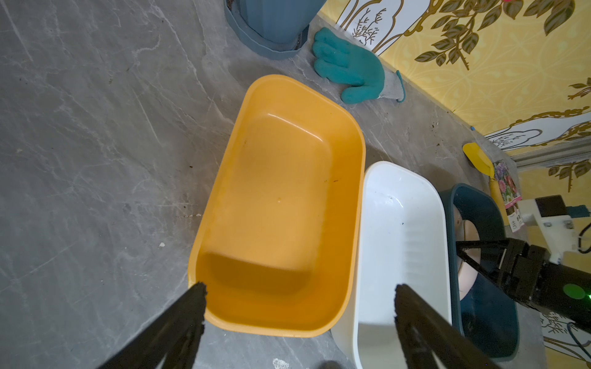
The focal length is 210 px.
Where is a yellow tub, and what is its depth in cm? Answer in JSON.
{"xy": [271, 259], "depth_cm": 25.1}
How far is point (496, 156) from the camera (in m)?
0.607
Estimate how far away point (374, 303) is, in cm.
30.2
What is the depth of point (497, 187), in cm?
50.0
